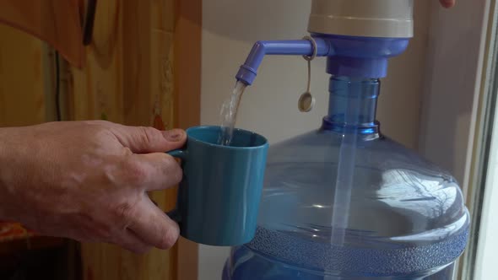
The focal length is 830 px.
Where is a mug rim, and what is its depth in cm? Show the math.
Location: (223, 146)
Edge pixels: (185, 131), (267, 143)
Size in pixels = √((267 - 185)² + (143 - 131)²) = 83 px
Physical size ≈ 7.9 cm
Distance = focal length · physical size / size in pixels = 830 · 7.9 / 83 = 79.0 cm
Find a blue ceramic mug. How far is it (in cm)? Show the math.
Location: (220, 186)
Edge pixels: (213, 245), (220, 127)
Size in pixels = √((220 - 213)² + (245 - 127)²) = 118 px
Physical size ≈ 10.6 cm
Distance = focal length · physical size / size in pixels = 830 · 10.6 / 118 = 74.6 cm
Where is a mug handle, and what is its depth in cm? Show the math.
Location: (175, 211)
Edge pixels: (175, 221), (179, 148)
Size in pixels = √((179 - 175)² + (221 - 148)²) = 73 px
Physical size ≈ 6.8 cm
Distance = focal length · physical size / size in pixels = 830 · 6.8 / 73 = 77.3 cm
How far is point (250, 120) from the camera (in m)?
1.01
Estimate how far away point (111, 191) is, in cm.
72.4
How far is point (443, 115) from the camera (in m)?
1.05
